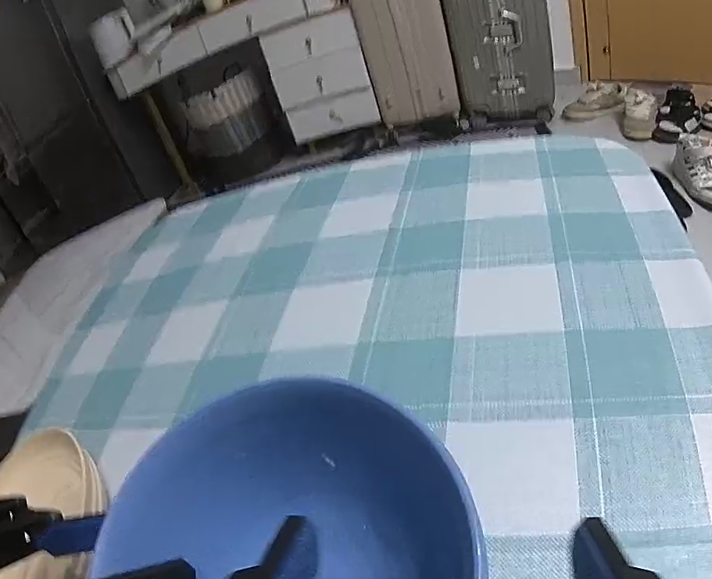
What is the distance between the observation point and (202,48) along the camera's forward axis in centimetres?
161.0

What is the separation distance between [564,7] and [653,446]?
2172 millimetres

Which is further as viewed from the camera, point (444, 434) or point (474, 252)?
point (474, 252)

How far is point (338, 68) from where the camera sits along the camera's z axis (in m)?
1.654

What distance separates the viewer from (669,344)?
26.7 centimetres

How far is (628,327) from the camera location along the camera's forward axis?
289mm

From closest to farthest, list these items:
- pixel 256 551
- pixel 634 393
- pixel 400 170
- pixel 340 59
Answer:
pixel 256 551
pixel 634 393
pixel 400 170
pixel 340 59

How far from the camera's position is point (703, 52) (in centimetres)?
167.9

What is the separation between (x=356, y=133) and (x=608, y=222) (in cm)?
156.8

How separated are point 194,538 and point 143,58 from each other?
6.393 ft

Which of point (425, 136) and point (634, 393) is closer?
point (634, 393)

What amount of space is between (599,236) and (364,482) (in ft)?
0.973

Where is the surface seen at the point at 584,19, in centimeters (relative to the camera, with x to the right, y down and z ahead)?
(92.1, -129.7, 175.4)

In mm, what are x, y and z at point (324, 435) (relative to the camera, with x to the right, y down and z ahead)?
(-15, 63, 205)

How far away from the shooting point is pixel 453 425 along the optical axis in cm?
27.6

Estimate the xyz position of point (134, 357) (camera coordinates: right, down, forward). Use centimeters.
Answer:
(-22.9, 5.7, 45.2)

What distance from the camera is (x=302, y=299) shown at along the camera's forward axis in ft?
1.383

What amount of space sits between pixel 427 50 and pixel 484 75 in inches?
8.77

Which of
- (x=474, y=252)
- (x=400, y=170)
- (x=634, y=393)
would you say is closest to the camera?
(x=634, y=393)

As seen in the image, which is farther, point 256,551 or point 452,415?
point 452,415

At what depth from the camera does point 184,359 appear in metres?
0.418

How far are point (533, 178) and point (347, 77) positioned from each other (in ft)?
4.593

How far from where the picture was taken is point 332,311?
39.5 cm
